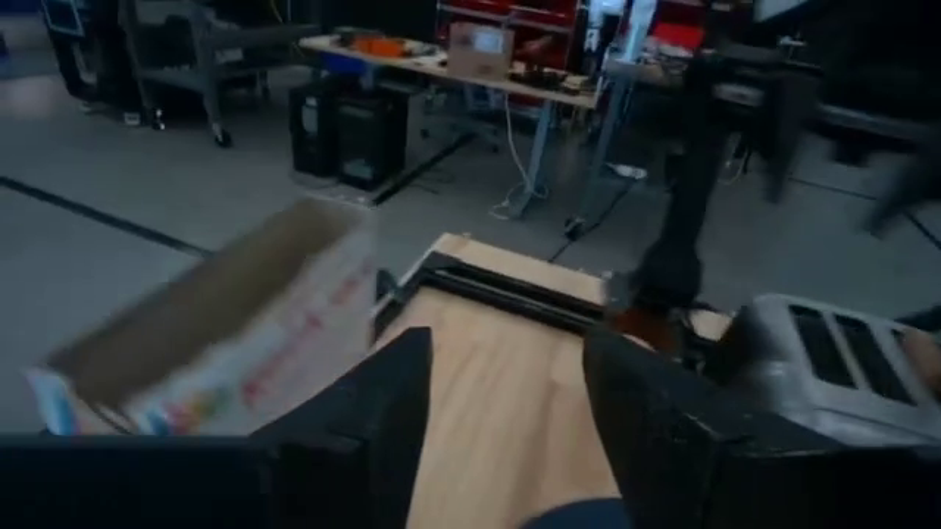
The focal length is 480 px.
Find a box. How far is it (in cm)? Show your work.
Position in the image: (481, 43)
Opposite edges: (448, 48), (513, 54)
Span in pixels = √((513 − 448)² + (54 − 48)²) = 65 px
Physical span ≈ 38.4 cm
Distance from the camera = focal length × physical span ÷ span in pixels = 480 × 38.4 ÷ 65 = 283.6 cm
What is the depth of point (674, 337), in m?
0.656
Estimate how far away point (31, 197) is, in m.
2.524
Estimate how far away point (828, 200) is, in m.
3.908
